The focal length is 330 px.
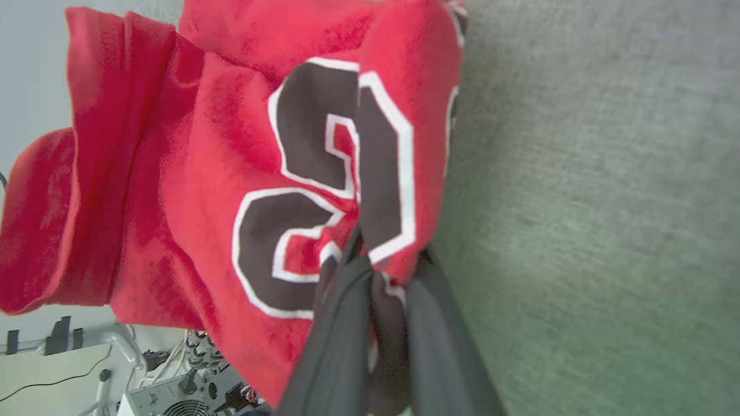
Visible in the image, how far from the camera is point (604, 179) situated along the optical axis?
0.272 feet

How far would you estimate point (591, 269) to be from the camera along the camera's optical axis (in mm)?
86

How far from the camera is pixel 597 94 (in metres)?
0.08

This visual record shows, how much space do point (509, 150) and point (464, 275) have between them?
42mm

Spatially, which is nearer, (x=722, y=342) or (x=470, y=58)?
(x=722, y=342)

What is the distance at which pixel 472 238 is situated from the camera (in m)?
0.10

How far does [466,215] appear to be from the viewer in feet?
0.34

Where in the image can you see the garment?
(176, 158)

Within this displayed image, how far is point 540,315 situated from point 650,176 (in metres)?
0.05

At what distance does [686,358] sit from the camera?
0.07 meters

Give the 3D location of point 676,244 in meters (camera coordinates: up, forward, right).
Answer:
(-0.009, 0.075, 0.075)

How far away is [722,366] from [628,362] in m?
0.02

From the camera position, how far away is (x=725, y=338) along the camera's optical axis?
2.76 inches

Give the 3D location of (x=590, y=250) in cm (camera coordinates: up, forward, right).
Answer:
(-1.2, 8.6, 5.9)

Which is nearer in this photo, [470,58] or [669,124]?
[669,124]

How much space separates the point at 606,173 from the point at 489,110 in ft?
0.12

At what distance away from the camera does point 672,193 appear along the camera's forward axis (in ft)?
0.25
